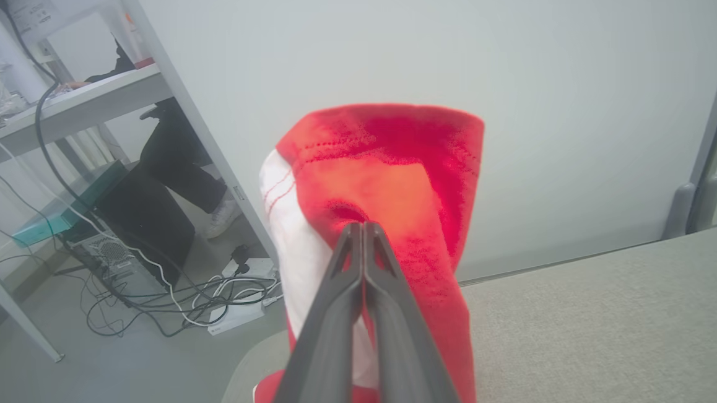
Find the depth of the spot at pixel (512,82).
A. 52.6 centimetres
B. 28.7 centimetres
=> A
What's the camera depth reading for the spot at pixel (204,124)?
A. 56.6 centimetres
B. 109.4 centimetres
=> A
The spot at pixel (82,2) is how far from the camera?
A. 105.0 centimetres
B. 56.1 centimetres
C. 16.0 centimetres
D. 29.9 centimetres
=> B
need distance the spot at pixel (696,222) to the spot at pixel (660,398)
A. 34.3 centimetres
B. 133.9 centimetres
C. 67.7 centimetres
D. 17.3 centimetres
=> C
